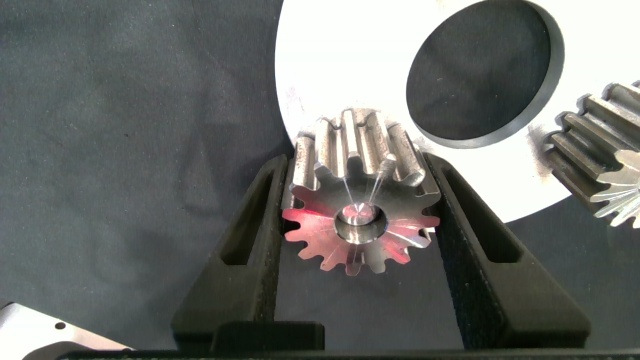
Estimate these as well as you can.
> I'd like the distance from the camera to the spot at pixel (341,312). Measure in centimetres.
19.8 centimetres
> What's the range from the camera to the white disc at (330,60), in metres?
0.106 metres
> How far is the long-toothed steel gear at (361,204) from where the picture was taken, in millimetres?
105 millimetres
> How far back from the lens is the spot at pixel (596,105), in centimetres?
10.6 centimetres
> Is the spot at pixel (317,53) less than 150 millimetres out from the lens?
yes
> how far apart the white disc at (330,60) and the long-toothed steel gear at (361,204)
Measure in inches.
1.9 inches
